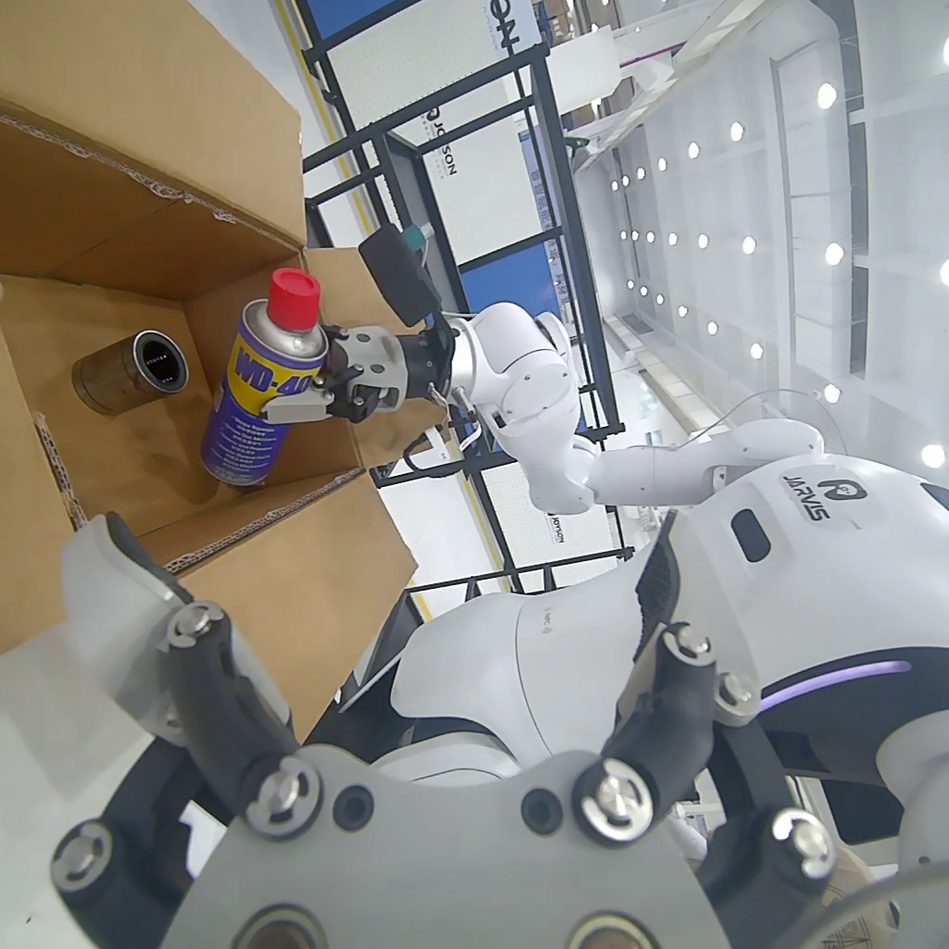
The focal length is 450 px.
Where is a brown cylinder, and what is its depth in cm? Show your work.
Location: (130, 368)
Opposite edges: (78, 396), (183, 352)
Size in pixels = √((183 − 78)² + (396 − 352)²) = 114 px
Actual size ≈ 8.6 cm
Depth = focal length × actual size / size in pixels = 450 × 8.6 / 114 = 33.9 cm
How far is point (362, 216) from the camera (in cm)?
270.4
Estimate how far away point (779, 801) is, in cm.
6.5
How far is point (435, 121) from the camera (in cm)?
252.0
